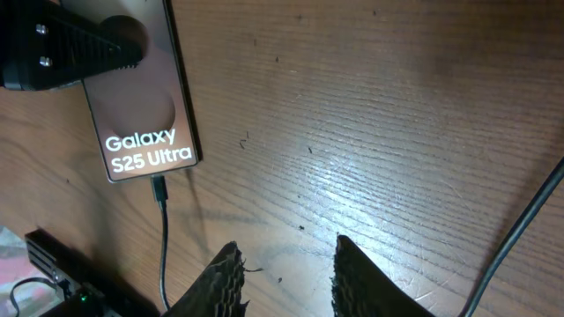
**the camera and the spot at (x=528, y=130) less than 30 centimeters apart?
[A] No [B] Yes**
[B] Yes

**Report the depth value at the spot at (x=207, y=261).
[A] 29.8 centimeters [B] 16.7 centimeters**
[A] 29.8 centimeters

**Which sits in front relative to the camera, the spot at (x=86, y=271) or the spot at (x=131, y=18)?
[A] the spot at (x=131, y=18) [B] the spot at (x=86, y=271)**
[A] the spot at (x=131, y=18)

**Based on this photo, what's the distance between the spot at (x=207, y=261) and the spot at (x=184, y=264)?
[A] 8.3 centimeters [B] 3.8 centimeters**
[B] 3.8 centimeters

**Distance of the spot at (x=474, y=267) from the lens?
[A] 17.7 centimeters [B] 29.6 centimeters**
[A] 17.7 centimeters

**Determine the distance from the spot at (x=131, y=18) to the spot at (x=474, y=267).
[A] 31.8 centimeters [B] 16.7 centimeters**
[A] 31.8 centimeters

